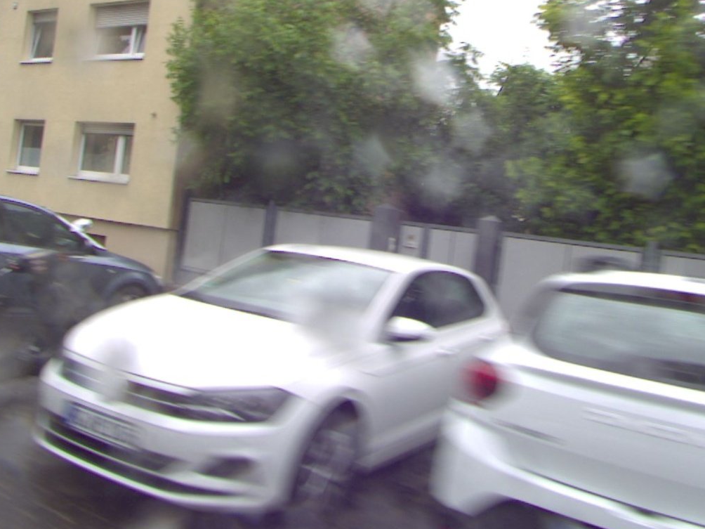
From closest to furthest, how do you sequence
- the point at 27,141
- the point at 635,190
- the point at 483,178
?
1. the point at 635,190
2. the point at 483,178
3. the point at 27,141

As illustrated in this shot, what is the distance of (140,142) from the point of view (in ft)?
49.2

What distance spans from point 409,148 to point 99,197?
747 centimetres

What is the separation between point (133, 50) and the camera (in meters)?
15.6

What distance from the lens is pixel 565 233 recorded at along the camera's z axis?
11514 millimetres

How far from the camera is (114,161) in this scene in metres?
15.8

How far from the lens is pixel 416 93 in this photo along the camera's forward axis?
41.3ft

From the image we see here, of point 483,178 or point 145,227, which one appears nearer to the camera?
point 483,178

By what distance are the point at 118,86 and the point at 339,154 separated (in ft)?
20.6

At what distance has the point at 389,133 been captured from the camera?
41.1 ft

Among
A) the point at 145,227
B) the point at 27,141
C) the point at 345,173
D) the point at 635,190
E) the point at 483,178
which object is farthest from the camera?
the point at 27,141

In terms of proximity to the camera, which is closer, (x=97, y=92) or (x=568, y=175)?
(x=568, y=175)

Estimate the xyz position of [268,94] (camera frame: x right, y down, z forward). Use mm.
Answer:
(-1540, -3028, 12863)

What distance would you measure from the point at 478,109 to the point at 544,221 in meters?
3.16

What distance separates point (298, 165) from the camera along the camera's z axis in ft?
41.7

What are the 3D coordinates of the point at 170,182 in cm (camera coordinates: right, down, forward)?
(-372, -162, 1440)

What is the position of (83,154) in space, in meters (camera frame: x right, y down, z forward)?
(-6.24, -2.47, 16.47)

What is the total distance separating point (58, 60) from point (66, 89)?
81cm

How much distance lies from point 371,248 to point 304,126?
2.40 metres

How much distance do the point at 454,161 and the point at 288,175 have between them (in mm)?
3895

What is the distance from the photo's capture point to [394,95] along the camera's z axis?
1264 centimetres

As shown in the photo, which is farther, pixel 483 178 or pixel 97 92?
pixel 97 92

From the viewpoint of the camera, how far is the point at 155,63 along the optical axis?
583 inches
